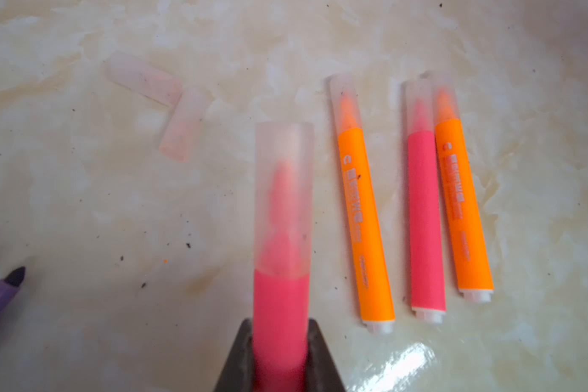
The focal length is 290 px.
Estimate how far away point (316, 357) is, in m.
0.072
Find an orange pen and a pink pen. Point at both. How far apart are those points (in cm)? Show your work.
Orange pen: at (362, 214), depth ≈ 14.7 cm
Pink pen: at (428, 297), depth ≈ 14.0 cm
Difference across the image ≈ 4.8 cm
Depth difference = 14.7 - 14.0 = 0.7 cm
Distance = √(difference across the image² + depth difference²) = √(4.8² + 0.7²) = 4.9 cm
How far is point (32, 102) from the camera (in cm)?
14.9
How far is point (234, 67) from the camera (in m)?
0.178
